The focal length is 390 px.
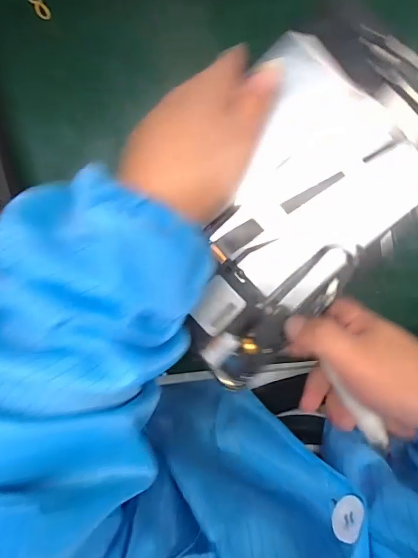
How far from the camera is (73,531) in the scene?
170 millimetres

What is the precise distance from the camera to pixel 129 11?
0.35 m

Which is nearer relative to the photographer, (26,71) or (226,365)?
(226,365)

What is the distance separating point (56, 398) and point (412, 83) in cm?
27.6

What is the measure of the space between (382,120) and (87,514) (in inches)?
10.71

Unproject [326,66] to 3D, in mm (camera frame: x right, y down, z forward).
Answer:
(79, -143, 242)

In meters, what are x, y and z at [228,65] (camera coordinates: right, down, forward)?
(0.012, -0.127, 0.219)

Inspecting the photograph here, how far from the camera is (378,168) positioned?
0.25 metres

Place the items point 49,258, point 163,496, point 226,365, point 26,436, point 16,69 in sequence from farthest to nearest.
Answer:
point 16,69
point 226,365
point 163,496
point 26,436
point 49,258

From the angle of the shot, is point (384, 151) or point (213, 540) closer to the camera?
point (213, 540)

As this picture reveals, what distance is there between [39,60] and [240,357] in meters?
0.28

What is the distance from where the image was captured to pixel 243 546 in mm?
188

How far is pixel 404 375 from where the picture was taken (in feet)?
0.73

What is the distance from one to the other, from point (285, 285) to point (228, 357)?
0.06 meters

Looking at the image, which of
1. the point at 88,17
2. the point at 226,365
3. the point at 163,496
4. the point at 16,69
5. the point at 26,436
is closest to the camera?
the point at 26,436

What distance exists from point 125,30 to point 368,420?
38.6 cm

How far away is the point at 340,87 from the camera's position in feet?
0.80

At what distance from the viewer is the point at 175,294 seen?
175 mm

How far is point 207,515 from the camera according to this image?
212 millimetres

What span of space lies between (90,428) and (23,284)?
0.08m

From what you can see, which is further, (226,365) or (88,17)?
(88,17)

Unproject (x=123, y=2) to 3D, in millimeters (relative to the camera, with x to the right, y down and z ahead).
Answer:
(-79, -259, 348)

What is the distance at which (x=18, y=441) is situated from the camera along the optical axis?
0.593 feet
